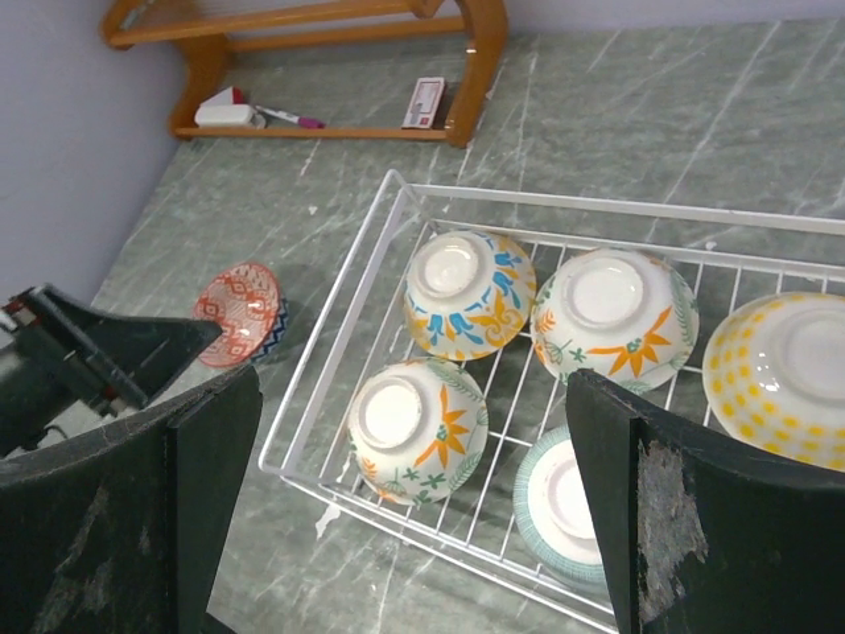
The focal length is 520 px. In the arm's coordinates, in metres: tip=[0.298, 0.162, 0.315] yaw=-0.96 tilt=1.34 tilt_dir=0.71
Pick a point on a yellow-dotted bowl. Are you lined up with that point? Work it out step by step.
Yellow-dotted bowl: pixel (773, 369)
Where the gripper would land if lowered vertically: (557, 471)
Gap right in the picture ~ 0.130 m
Gap up in the picture ~ 0.050 m
Picture right, in the arm's axes = (cos(yaw), sin(yaw)) = (cos(-0.96), sin(-0.96)) = (0.574, -0.819)
Picture up, in the arm's axes = (-sin(yaw), cos(yaw)) = (0.819, 0.574)
Move = gap right * picture right + gap up * picture up = 0.130 * (0.574, -0.819) + 0.050 * (0.819, 0.574) = (0.116, -0.078) m
Target = tip + move = (0.298, 0.162) + (0.116, -0.078) = (0.414, 0.084) m
Distance to move = sqrt(0.116**2 + (-0.078)**2) = 0.140 m
Lined up (within 0.02 m)? 0.140 >= 0.02, so no
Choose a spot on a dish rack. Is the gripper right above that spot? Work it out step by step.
Dish rack: pixel (357, 303)
Where the gripper would land if lowered vertically: (557, 471)
Gap right in the picture ~ -0.145 m
Gap up in the picture ~ 0.136 m
Picture right, in the arm's axes = (cos(yaw), sin(yaw)) = (cos(-0.96), sin(-0.96)) = (0.574, -0.819)
Picture up, in the arm's axes = (-sin(yaw), cos(yaw)) = (0.819, 0.574)
Move = gap right * picture right + gap up * picture up = -0.145 * (0.574, -0.819) + 0.136 * (0.819, 0.574) = (0.028, 0.197) m
Target = tip + move = (0.298, 0.162) + (0.028, 0.197) = (0.326, 0.359) m
Distance to move = sqrt(0.028**2 + 0.197**2) = 0.199 m
Lined up (within 0.02 m)? 0.199 >= 0.02, so no
